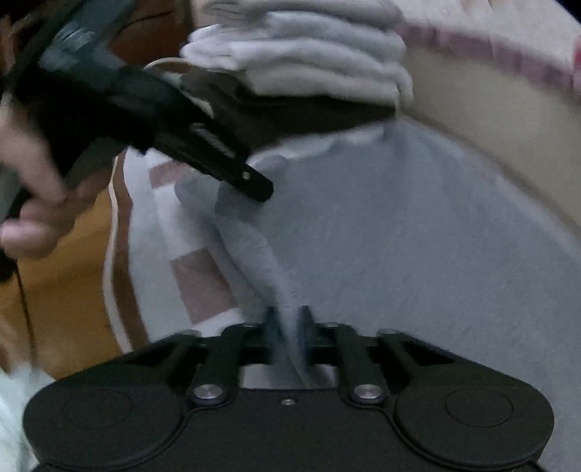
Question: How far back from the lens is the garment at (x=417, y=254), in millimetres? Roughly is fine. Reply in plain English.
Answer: 198 millimetres or so.

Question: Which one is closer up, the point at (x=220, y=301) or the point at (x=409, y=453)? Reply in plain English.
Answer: The point at (x=409, y=453).

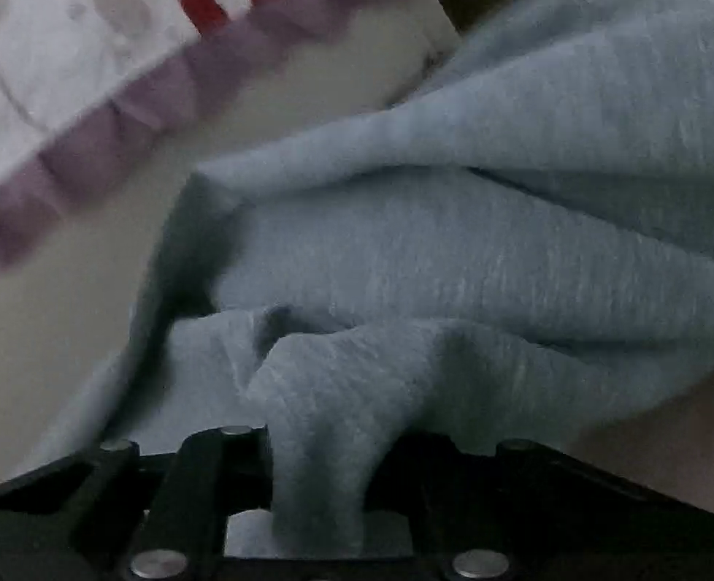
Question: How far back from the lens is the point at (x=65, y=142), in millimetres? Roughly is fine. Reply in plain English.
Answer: 314 millimetres or so.

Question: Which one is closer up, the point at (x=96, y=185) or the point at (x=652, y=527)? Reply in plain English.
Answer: The point at (x=652, y=527).

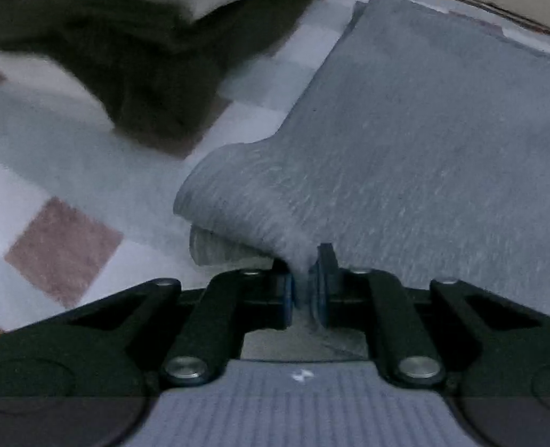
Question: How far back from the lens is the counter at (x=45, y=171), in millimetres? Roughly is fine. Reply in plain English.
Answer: 225 millimetres or so.

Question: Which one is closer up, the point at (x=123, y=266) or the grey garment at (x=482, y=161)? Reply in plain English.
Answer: The point at (x=123, y=266).

